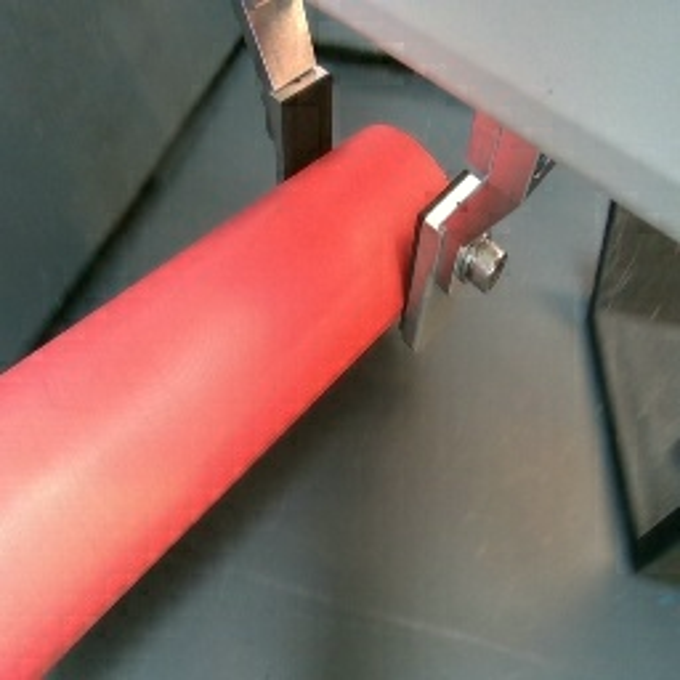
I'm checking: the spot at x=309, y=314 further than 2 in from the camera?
Yes.
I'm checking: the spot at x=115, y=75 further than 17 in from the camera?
No.
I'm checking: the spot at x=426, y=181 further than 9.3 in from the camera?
No.
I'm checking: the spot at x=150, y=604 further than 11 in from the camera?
No.
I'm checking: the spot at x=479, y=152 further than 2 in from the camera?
Yes.
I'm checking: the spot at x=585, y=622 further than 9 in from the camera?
No.
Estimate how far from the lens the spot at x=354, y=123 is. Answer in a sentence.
The camera is 9.7 in from the spot at x=354, y=123.
